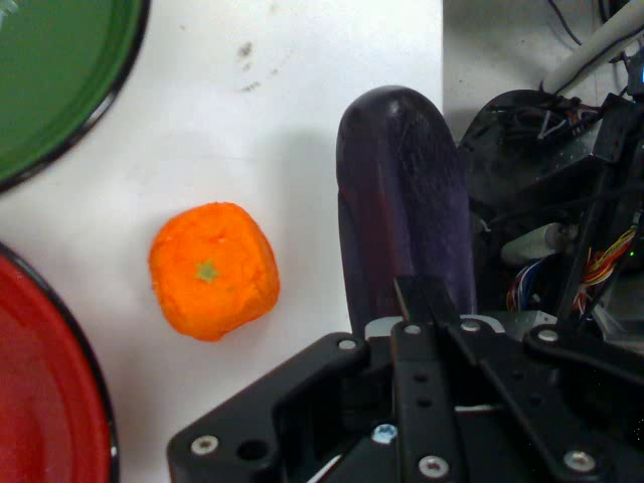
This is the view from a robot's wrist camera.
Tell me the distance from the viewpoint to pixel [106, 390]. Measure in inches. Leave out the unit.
9.8
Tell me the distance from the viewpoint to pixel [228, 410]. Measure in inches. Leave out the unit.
4.7
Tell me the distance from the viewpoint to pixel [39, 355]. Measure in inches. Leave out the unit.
10.1
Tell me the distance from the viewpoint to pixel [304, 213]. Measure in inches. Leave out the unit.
12.1
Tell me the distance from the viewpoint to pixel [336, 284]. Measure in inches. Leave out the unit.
12.0
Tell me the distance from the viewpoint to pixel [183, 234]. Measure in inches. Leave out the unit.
9.8
